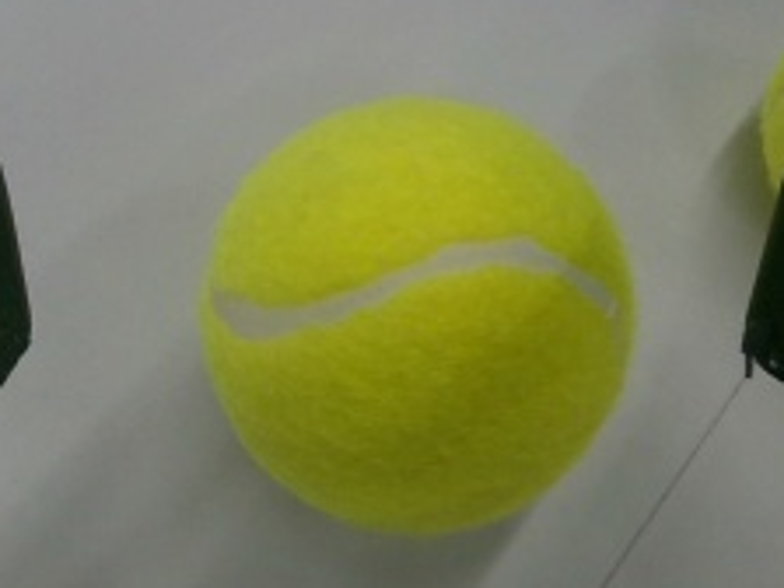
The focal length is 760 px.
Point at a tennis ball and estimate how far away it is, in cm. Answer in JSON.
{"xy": [418, 292], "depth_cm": 9.1}
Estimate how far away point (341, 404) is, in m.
0.094
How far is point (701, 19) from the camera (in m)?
0.193
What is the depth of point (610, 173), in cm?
17.4
